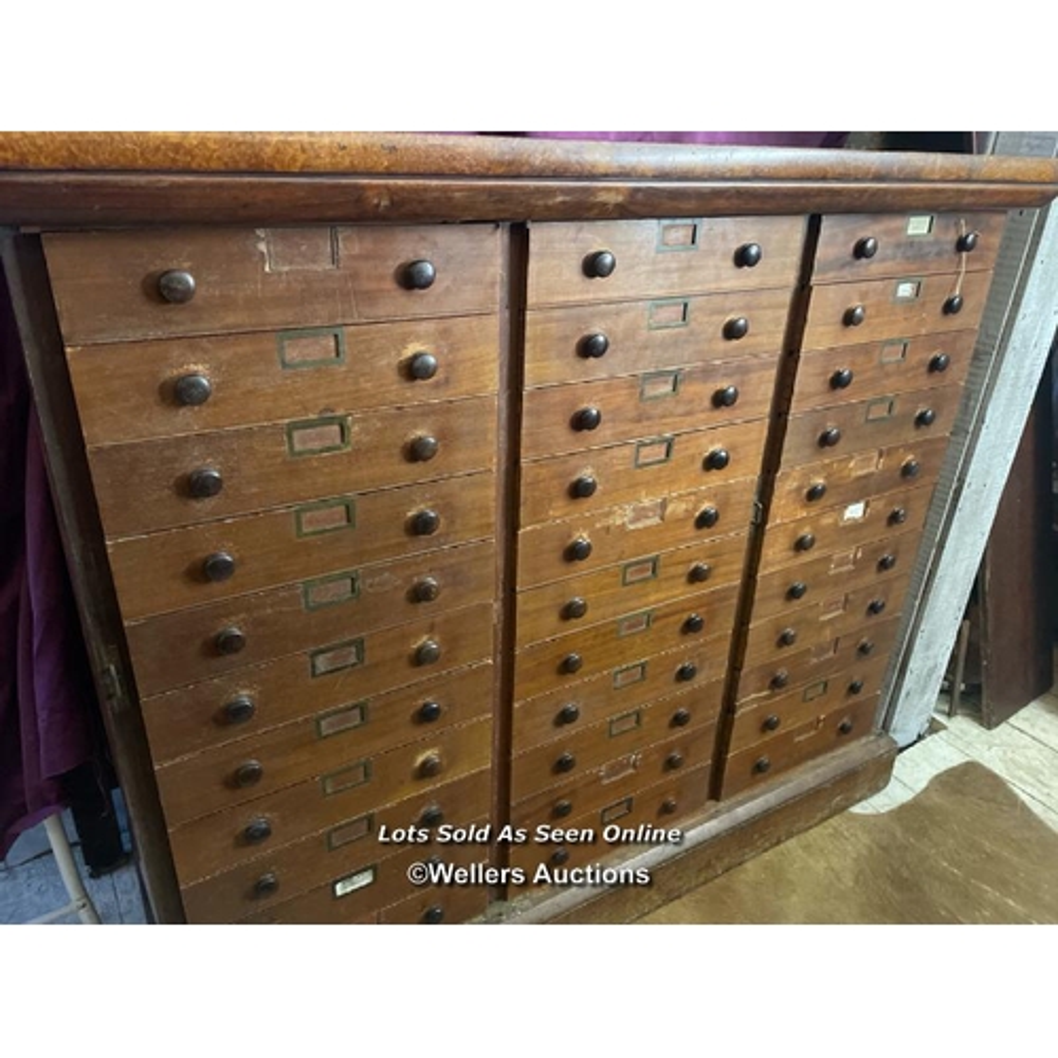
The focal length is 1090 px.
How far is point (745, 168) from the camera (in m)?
1.129
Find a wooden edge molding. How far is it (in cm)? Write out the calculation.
Location: (720, 841)
Opposite edges: (479, 921), (894, 756)
Apparent span = √((894 − 479)² + (921 − 756)²) = 447 px
Real span ≈ 68.7 cm
Depth = focal length × real span / apparent span = 1090 × 68.7 / 447 = 167.5 cm
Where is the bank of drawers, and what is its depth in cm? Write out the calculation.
Location: (299, 542)
Opposite edges: (267, 231), (337, 917)
Apparent span = √((337 − 267)² + (917 − 231)²) = 690 px
Real span ≈ 67.9 cm
Depth = focal length × real span / apparent span = 1090 × 67.9 / 690 = 107.3 cm
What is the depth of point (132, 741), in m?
1.077
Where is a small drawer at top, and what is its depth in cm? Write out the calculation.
Location: (265, 276)
Opposite edges: (53, 288), (498, 267)
Apparent span = √((498 − 53)² + (288 − 267)²) = 445 px
Real span ≈ 39.4 cm
Depth = focal length × real span / apparent span = 1090 × 39.4 / 445 = 96.5 cm
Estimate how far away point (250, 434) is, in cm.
100.3
